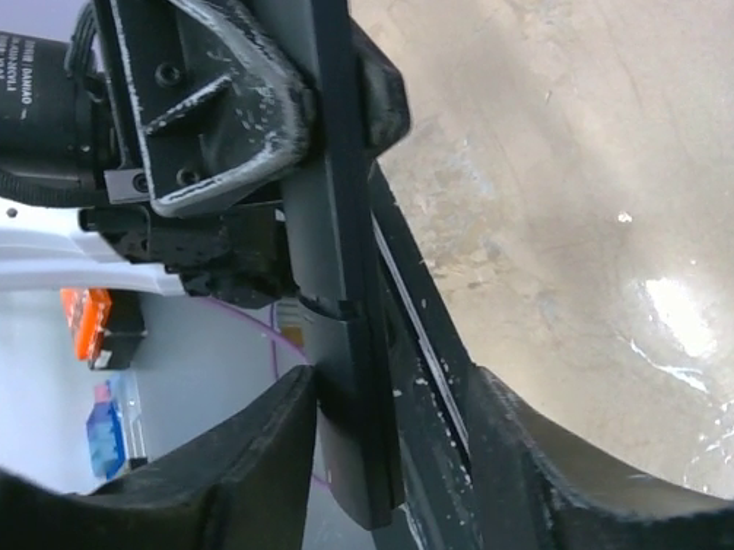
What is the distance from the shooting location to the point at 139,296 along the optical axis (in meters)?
0.870

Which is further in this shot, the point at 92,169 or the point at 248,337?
the point at 248,337

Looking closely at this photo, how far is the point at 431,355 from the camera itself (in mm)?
425

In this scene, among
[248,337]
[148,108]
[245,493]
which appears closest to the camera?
[245,493]

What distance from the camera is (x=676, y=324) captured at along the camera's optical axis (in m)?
0.292

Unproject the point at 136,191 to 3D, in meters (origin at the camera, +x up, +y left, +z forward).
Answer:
(0.025, 0.070, 0.179)

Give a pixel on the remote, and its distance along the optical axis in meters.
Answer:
(345, 239), 0.121 meters

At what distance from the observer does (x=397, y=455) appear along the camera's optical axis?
134 millimetres

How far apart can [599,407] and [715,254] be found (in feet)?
0.341

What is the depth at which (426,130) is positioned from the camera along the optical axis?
0.453 metres

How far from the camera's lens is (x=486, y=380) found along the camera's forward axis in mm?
124

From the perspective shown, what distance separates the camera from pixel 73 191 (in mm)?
267

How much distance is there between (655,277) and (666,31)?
0.453ft

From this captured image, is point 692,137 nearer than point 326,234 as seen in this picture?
No

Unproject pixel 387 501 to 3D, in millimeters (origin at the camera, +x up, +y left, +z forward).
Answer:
(-54, -5, 135)

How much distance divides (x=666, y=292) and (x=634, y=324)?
25 mm

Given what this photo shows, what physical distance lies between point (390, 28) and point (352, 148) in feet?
1.400

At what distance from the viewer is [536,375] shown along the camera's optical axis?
353 millimetres
